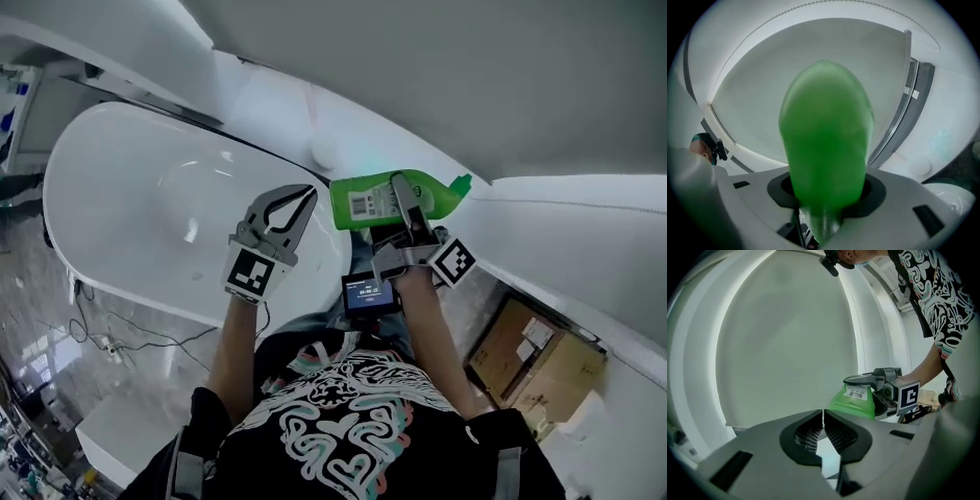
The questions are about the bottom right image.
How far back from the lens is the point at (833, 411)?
About 9.5cm.
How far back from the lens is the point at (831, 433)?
About 8.3cm.
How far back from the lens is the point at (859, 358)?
About 55.1cm.
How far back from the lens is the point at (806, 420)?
About 7.2cm.
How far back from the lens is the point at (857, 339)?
About 53.9cm.
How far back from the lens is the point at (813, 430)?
About 7.8cm.
